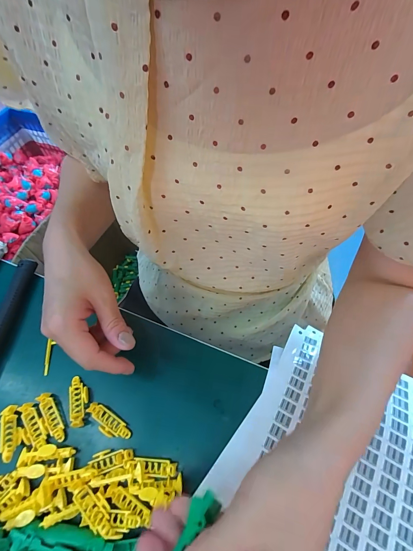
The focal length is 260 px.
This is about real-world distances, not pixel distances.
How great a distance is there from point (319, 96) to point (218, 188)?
0.257ft

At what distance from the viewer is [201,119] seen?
0.16 meters

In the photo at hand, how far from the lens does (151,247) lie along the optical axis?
245 millimetres

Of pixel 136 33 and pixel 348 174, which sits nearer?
pixel 136 33

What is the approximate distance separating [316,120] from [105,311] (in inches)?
8.52

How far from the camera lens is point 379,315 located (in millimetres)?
226

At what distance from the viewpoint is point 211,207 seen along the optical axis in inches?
7.92

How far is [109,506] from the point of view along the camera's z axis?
0.22m

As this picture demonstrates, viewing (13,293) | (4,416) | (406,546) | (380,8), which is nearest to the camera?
(380,8)

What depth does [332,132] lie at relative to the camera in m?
0.15

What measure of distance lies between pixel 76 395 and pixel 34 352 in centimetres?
10.2

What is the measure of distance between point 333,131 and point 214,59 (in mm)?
78

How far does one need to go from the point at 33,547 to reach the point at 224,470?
160mm

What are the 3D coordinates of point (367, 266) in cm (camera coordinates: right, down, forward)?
(15.8, -0.9, 25.6)

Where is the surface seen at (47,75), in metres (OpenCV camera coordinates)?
(-0.114, -0.143, 0.186)

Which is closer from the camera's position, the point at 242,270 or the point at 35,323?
the point at 242,270

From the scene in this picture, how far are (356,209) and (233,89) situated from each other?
0.394 ft

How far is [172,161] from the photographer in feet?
0.60

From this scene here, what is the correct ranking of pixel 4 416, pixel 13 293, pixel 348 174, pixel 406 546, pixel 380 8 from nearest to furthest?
pixel 380 8 → pixel 348 174 → pixel 406 546 → pixel 4 416 → pixel 13 293

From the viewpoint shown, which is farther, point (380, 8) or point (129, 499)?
point (129, 499)

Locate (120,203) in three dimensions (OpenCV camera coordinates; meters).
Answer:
(-0.071, -0.059, 0.213)

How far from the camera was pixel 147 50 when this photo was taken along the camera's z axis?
13.6 centimetres

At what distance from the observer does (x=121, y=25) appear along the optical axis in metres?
0.13
